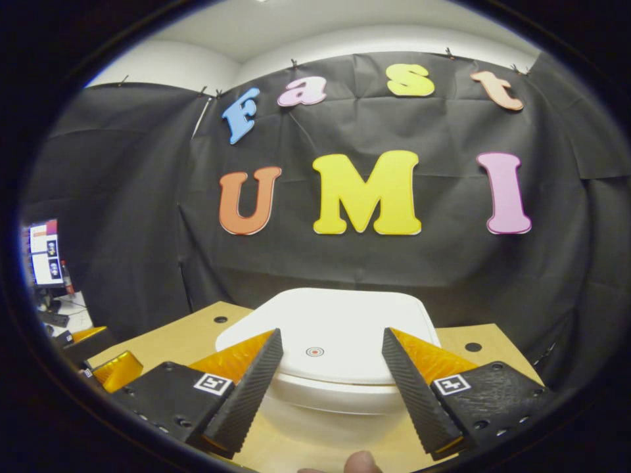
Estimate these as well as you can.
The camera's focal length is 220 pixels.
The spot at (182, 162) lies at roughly 93 cm from the camera.
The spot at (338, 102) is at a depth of 67 cm.
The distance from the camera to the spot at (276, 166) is 78 cm.
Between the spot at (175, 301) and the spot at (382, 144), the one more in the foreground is the spot at (382, 144).
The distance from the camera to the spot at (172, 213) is 92 cm.
